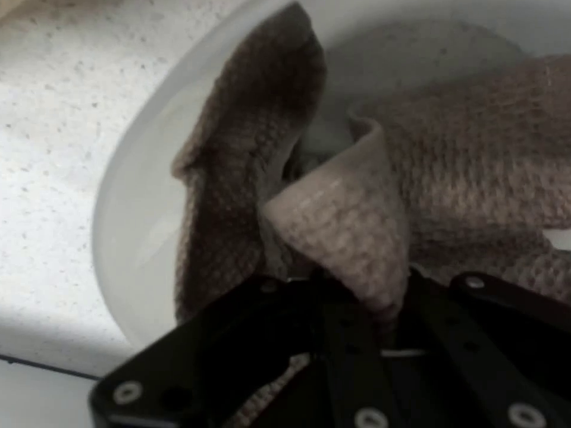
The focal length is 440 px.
distance camera to the translucent whitish bowl at (130, 214): 21.5 cm
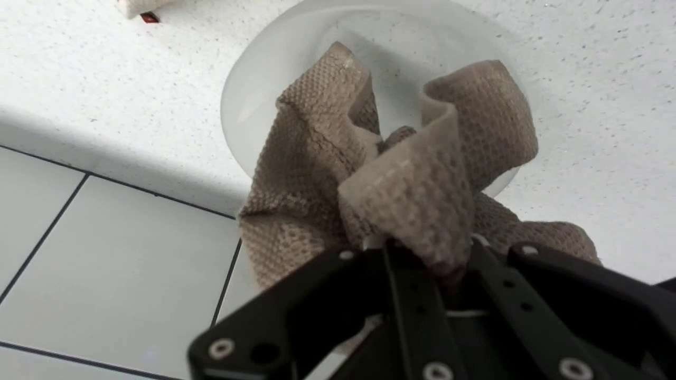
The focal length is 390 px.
distance camera to the spot at (210, 88): 34.5 cm
